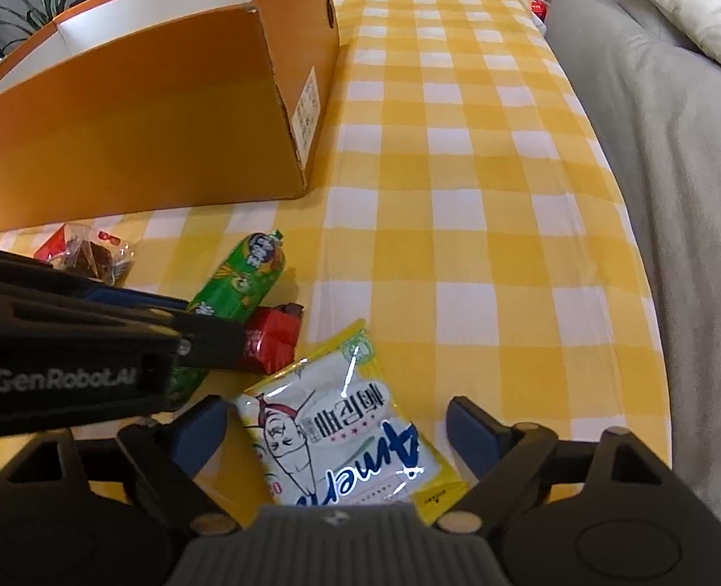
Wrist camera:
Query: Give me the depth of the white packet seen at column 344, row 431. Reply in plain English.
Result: The distance between the lens and the white packet seen at column 344, row 431 is 13.6 centimetres.
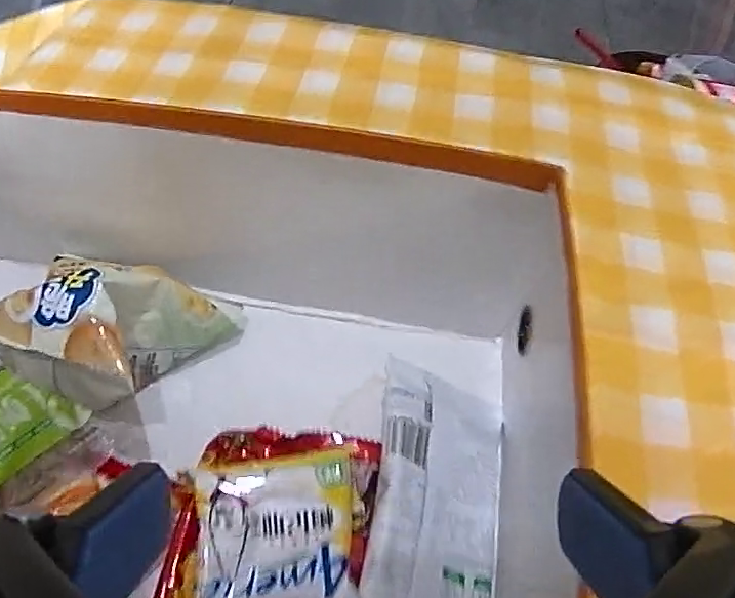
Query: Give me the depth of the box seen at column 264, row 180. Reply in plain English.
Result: The distance between the lens and the box seen at column 264, row 180 is 32.9 centimetres.
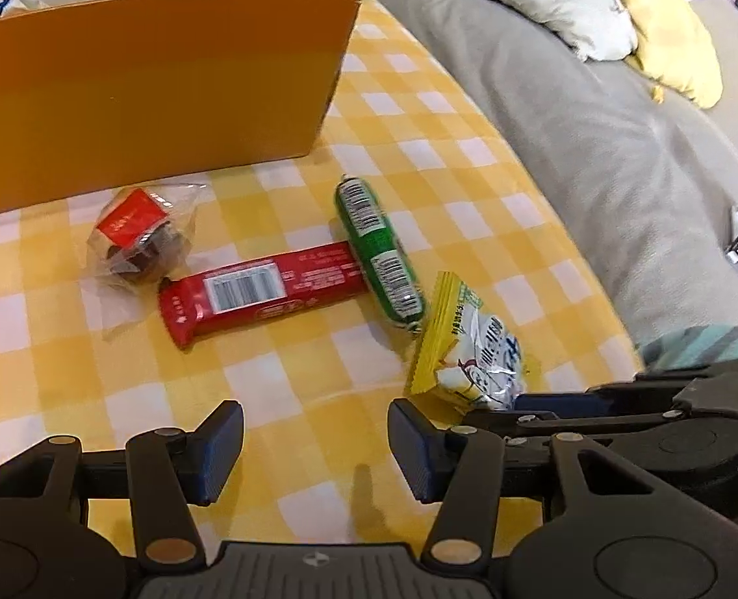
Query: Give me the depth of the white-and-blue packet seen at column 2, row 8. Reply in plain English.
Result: The distance between the lens and the white-and-blue packet seen at column 2, row 8 is 20.5 centimetres.
